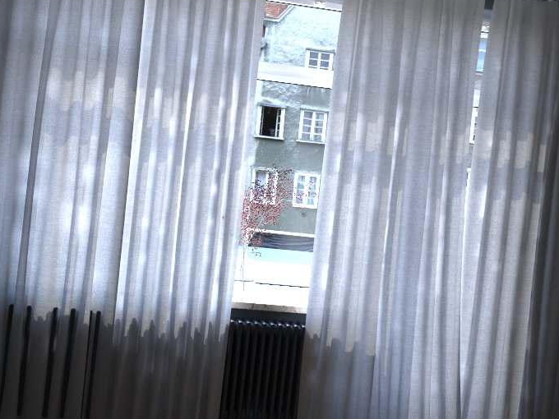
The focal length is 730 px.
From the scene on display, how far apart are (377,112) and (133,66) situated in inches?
54.6

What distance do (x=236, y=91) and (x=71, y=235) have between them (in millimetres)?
1194

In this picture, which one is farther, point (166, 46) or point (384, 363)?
point (384, 363)

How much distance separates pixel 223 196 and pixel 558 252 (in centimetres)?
204

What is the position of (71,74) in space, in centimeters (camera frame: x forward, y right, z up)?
(379, -111, 72)

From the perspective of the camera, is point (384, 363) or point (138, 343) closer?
point (138, 343)

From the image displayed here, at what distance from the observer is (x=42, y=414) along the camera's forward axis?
3920 millimetres

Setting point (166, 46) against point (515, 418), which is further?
point (515, 418)

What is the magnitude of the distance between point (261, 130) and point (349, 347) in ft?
4.55

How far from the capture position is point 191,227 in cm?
400

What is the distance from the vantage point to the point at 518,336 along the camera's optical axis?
14.5ft

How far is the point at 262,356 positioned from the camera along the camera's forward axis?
4146 millimetres

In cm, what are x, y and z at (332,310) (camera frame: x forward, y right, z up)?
(415, 30, -57)

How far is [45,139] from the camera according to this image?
3833mm

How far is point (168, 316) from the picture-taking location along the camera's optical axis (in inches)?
158

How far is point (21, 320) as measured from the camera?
3827 millimetres

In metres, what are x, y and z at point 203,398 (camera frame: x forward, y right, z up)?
(4.09, -0.43, -1.06)

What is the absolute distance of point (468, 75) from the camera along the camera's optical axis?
4237 millimetres

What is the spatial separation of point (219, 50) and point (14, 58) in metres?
1.09

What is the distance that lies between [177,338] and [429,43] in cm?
219

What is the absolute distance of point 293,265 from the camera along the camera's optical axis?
14.9 ft
